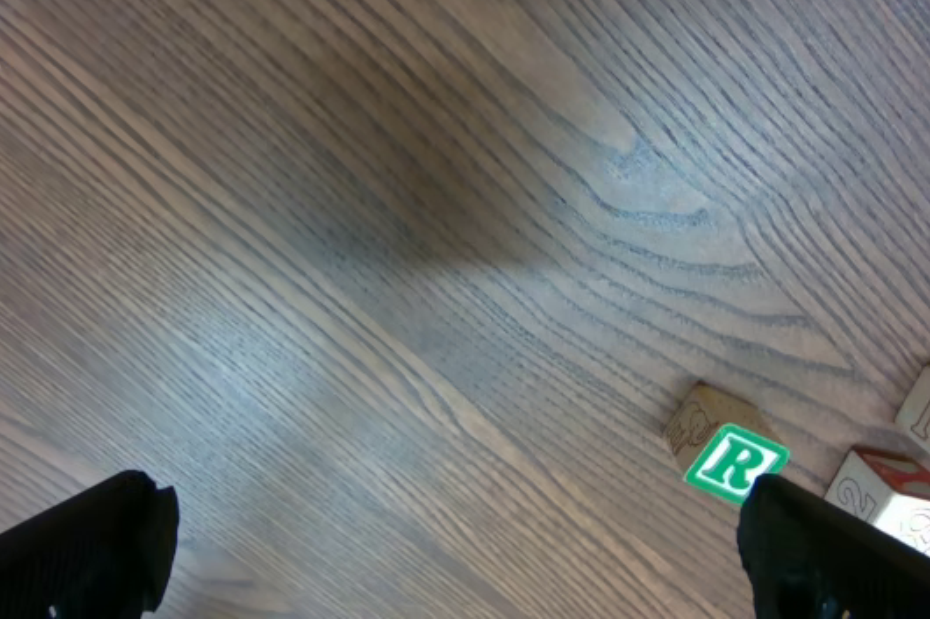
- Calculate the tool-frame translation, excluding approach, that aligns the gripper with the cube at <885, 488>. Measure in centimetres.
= 17.7 to the right / 9.1 down
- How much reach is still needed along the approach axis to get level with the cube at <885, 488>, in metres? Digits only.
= 0.098
